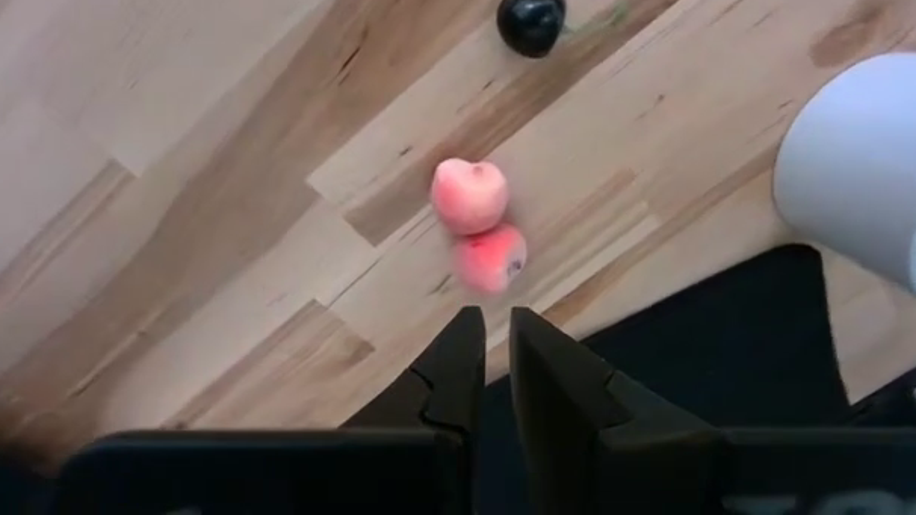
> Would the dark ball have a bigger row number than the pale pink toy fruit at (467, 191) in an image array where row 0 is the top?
no
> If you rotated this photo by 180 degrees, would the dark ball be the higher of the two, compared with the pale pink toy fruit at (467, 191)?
no
